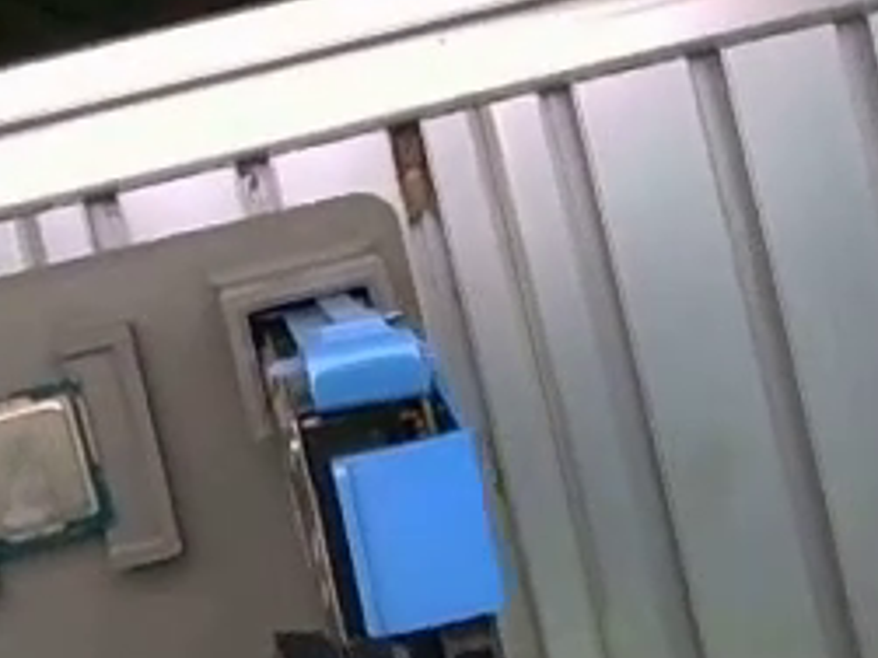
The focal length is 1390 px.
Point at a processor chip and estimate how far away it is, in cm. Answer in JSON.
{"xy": [22, 463], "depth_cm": 33.3}
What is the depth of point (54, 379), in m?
0.341
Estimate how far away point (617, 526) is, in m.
0.355
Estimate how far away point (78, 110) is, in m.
0.354
